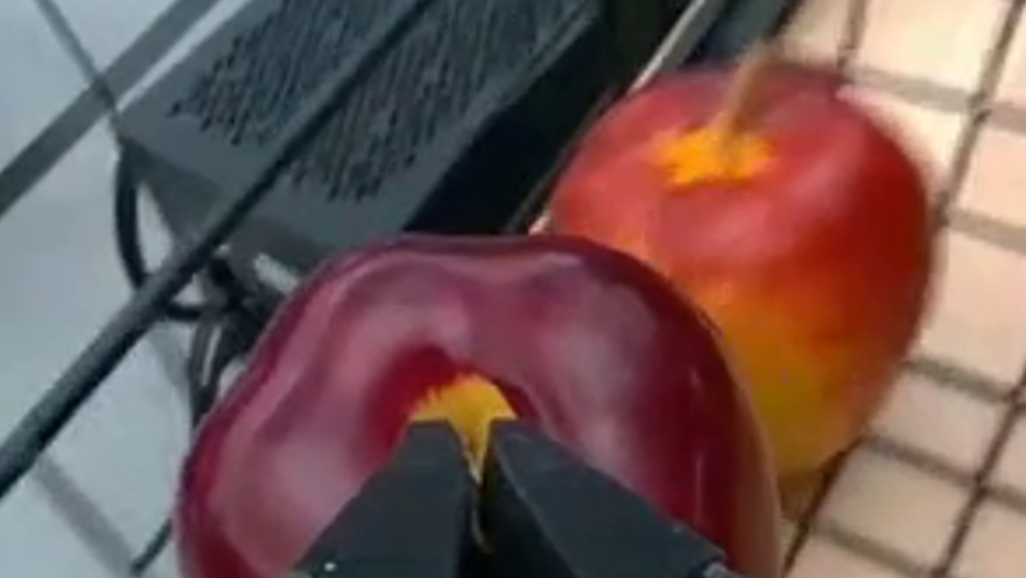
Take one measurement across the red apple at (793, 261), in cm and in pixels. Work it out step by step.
True size: about 7.2 cm
Endpoints: (644, 89), (894, 378)
Size in pixels = sqrt((894 - 644)^2 + (378 - 89)^2) = 382 px
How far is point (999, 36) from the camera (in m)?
0.302
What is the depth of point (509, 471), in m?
0.095
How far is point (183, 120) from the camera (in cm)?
71.8
